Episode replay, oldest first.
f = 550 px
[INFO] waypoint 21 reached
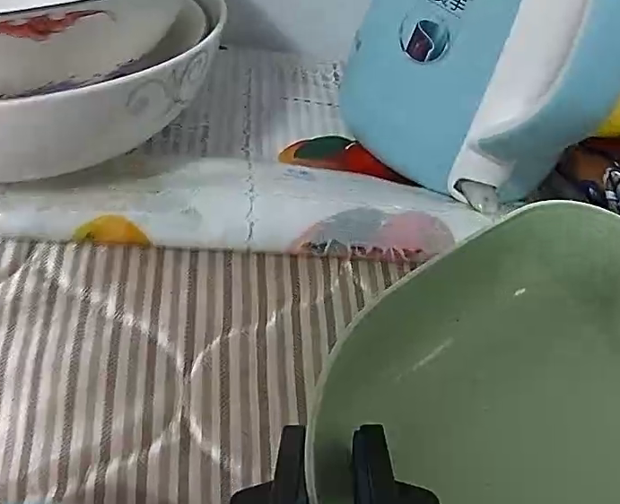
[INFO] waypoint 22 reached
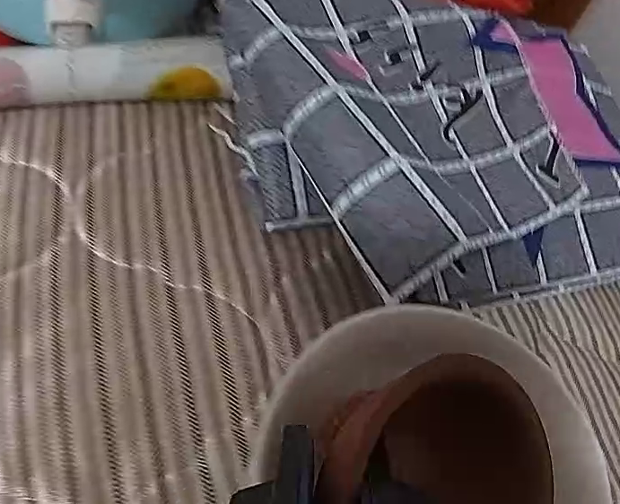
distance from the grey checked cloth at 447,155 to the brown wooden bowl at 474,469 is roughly 177 mm
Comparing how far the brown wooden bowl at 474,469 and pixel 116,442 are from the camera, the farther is pixel 116,442.
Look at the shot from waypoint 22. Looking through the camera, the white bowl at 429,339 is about 176 mm away.
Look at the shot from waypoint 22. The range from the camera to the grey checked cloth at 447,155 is 266 mm.
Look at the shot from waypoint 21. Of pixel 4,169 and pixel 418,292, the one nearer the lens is pixel 418,292.
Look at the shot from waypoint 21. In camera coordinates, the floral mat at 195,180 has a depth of 258 mm.
